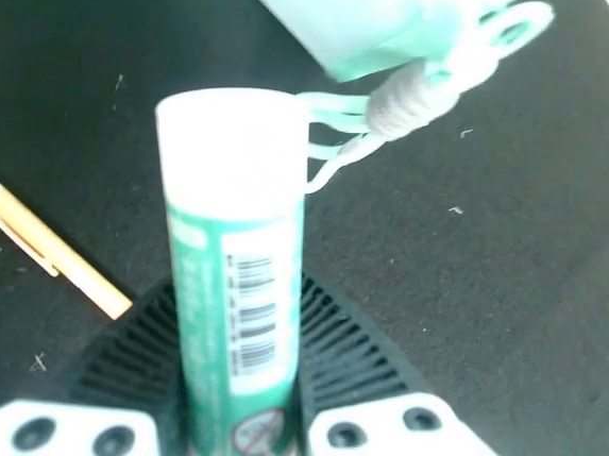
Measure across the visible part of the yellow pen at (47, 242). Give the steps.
Actual size ≈ 1.7 cm
Endpoints: (33, 258), (56, 233)
Apparent size = √((56 - 33)² + (258 - 233)²) = 34 px
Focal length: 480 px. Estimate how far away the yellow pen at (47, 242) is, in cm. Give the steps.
Distance = focal length × actual size / apparent size = 480 × 1.7 / 34 = 24.0 cm
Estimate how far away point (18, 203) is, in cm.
24.1
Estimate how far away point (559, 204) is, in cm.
34.7
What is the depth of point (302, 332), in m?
0.10
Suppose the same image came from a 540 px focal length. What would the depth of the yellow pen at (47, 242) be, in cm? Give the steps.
Distance = focal length × actual size / apparent size = 540 × 1.7 / 34 = 27.0 cm
